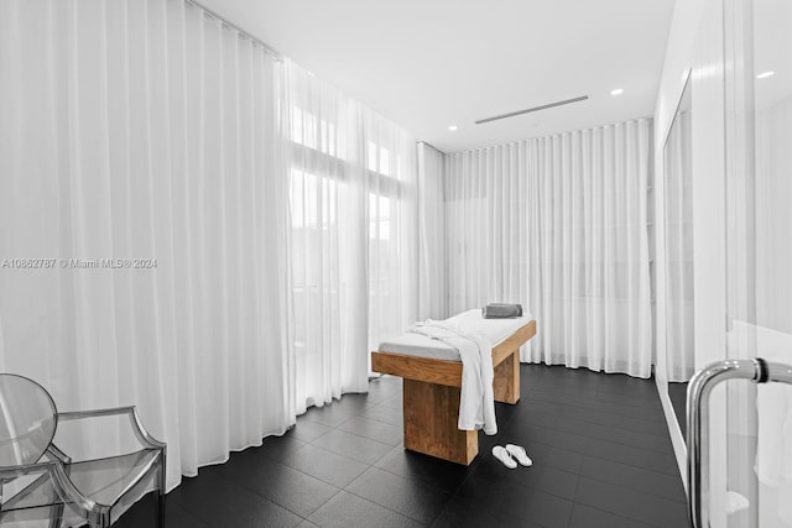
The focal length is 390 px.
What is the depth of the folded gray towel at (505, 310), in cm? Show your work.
Edges: (481, 311), (523, 310)
Physical span across the line of sight ≈ 38.3 cm
Apparent span = sqrt((523 - 481)^2 + (311 - 310)^2) = 42 px
Distance = focal length * physical span / apparent span = 390 * 38.3 / 42 = 355.6 cm
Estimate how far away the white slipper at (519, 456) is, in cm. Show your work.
Edges: (510, 443), (529, 467)
Physical span across the line of sight ≈ 19.3 cm
Apparent span = sqrt((529 - 510)^2 + (467 - 443)^2) = 31 px
Distance = focal length * physical span / apparent span = 390 * 19.3 / 31 = 242.8 cm
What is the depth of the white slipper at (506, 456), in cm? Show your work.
Edges: (493, 446), (516, 468)
Physical span across the line of sight ≈ 20.2 cm
Apparent span = sqrt((516 - 493)^2 + (468 - 446)^2) = 32 px
Distance = focal length * physical span / apparent span = 390 * 20.2 / 32 = 246.2 cm
